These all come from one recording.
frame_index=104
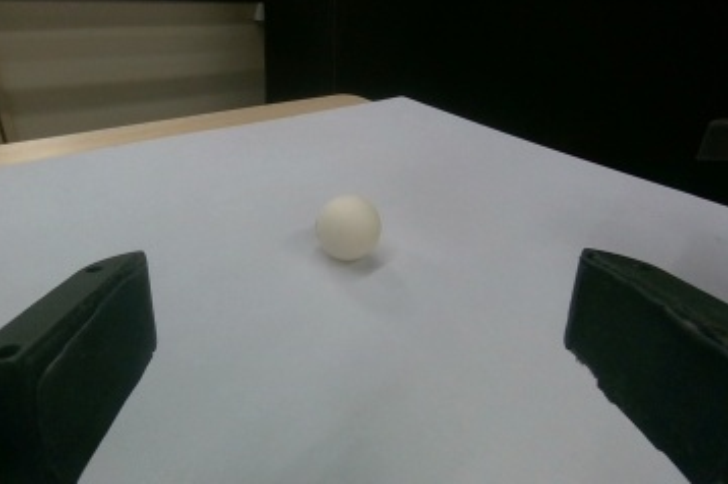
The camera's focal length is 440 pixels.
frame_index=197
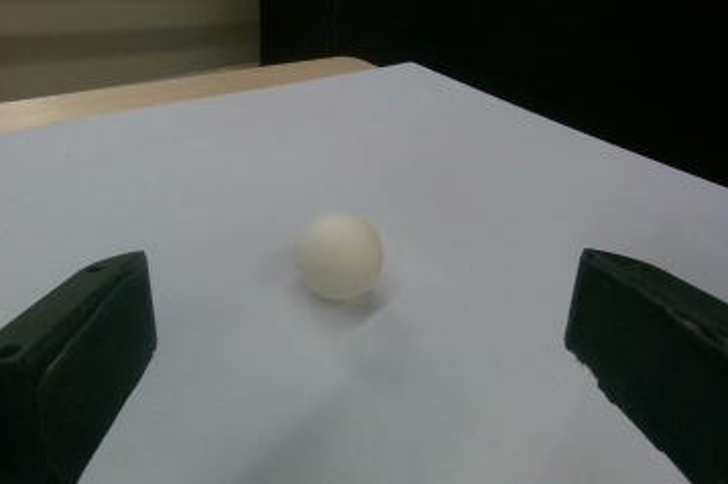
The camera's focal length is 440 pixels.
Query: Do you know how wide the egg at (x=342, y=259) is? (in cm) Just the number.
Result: 3.8
